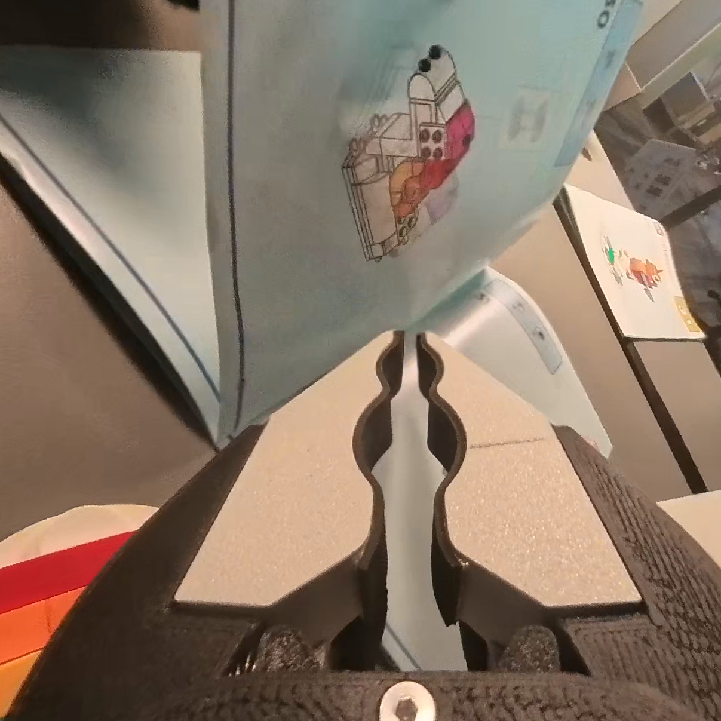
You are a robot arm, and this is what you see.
Pixel <353, 276> appears at a camera distance of 6.0 in.
From the lens, pixel <373, 153> is about 5.3 in away.
Measured from the camera, pixel <257, 143> is 4.4 in away.
